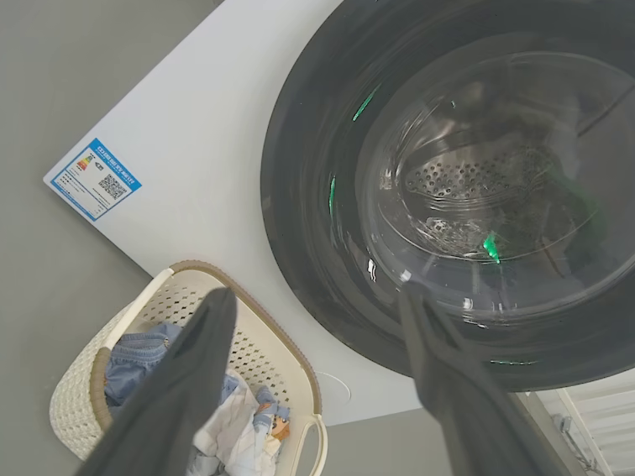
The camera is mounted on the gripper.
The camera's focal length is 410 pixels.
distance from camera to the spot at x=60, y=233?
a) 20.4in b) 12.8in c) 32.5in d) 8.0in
a
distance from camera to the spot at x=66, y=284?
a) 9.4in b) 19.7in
b
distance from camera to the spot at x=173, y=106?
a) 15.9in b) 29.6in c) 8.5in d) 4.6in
a
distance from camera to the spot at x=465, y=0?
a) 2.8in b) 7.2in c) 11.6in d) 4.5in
c
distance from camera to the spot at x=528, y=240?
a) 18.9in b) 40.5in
a
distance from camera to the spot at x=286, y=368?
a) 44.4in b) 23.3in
b
